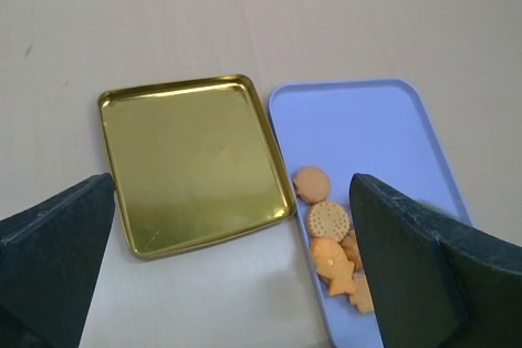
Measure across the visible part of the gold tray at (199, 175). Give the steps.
Real span ~ 17.7 cm
Edge pixels: (176, 82), (216, 242)
Span in pixels = sqrt((216 - 176)**2 + (242 - 82)**2) = 165 px
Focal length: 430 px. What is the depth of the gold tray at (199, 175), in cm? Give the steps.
Depth = focal length * real span / span in pixels = 430 * 17.7 / 165 = 46.1 cm
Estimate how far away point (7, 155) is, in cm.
39.7
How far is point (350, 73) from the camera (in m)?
0.566
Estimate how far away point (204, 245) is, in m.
0.406
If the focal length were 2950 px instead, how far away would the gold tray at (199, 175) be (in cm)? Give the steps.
Depth = focal length * real span / span in pixels = 2950 * 17.7 / 165 = 316.5 cm
